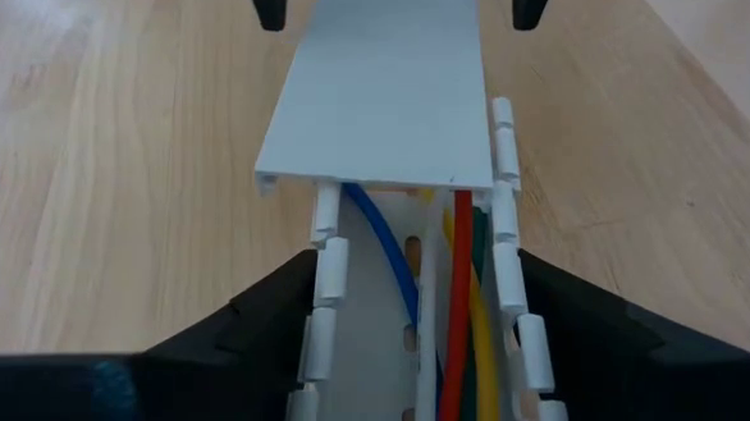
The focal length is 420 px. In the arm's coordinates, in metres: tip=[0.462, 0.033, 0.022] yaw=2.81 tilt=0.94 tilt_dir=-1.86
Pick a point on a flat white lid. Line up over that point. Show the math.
Flat white lid: pixel (380, 77)
Spot straight below the gripper: (417, 290)
Error right in the picture ≈ -0.008 m
Error up in the picture ≈ 0.039 m
Picture right, in the arm's axes = (cos(yaw), sin(yaw)) = (cos(2.81), sin(2.81)) = (-0.946, 0.326)
Picture up, in the arm's axes = (-sin(yaw), cos(yaw)) = (-0.326, -0.946)
Move = error right · picture right + error up · picture up = -0.008 · (-0.946, 0.326) + 0.039 · (-0.326, -0.946) = (-0.005, -0.040) m
Target = tip + move = (0.462, 0.033) + (-0.005, -0.040) = (0.457, -0.007) m
Distance to move = √((-0.005)² + (-0.040)²) = 0.040 m
Lined up before moving (within 0.02 m)? 0.040 ≥ 0.02, so no
